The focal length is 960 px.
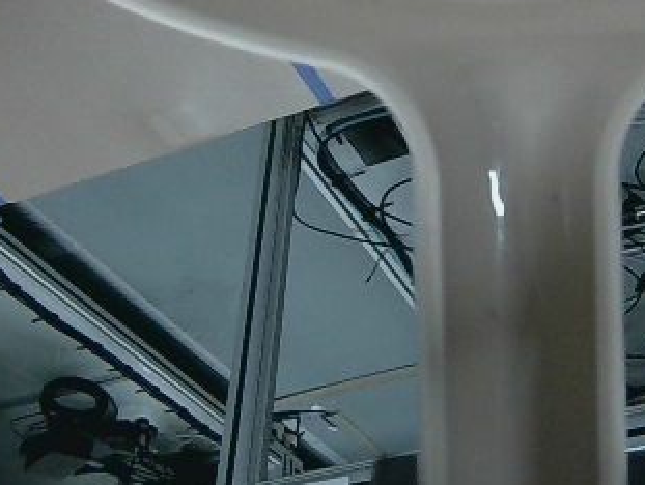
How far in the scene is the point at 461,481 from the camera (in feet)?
0.430

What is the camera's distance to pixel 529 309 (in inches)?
5.22

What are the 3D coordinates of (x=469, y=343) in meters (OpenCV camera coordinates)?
(0.020, 0.014, 0.134)

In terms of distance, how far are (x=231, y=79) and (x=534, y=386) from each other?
43.6cm

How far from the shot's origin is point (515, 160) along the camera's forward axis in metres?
0.139

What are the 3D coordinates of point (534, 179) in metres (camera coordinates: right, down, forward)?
(0.031, -0.009, 0.138)

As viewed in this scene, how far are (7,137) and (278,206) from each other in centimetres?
80.9

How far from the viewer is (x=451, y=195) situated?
0.458 ft

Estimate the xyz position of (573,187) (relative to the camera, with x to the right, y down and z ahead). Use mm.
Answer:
(36, -8, 136)

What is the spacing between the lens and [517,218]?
13.6 centimetres

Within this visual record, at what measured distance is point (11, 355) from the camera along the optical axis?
212.5 centimetres

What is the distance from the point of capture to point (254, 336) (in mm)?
1257

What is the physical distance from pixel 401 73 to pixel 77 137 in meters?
0.472

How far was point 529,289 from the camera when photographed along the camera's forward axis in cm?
13.3

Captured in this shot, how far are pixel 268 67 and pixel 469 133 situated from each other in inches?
16.00

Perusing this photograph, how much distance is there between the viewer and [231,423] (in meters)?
1.197
